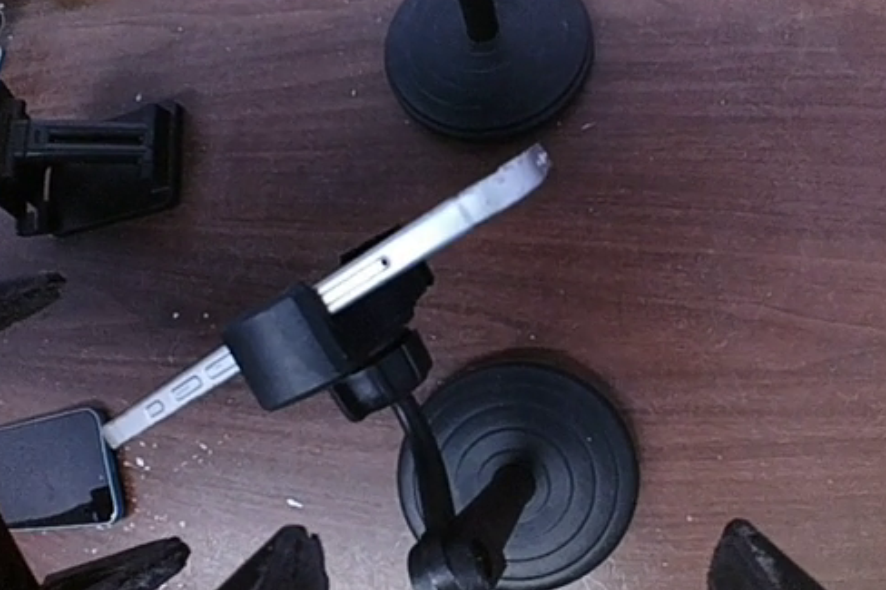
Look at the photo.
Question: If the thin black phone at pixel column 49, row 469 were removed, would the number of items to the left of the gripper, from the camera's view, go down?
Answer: Yes.

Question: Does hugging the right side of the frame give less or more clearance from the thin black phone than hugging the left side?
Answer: More.

